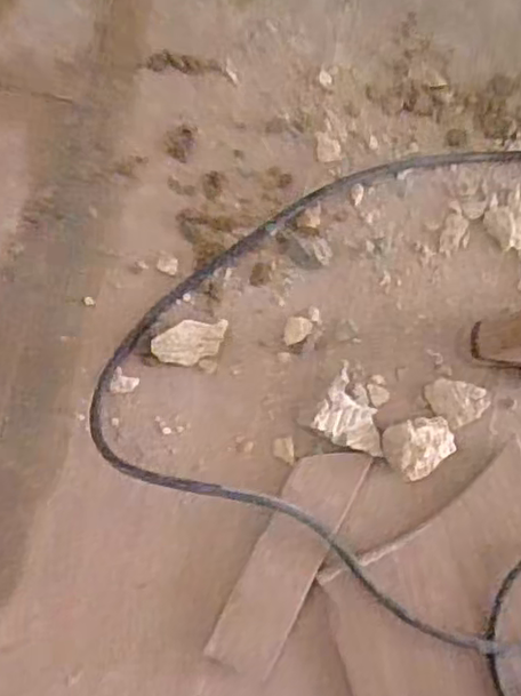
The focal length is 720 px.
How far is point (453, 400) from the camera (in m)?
0.451
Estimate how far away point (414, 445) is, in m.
0.441
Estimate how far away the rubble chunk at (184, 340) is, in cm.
44.6
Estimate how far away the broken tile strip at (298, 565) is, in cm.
44.2
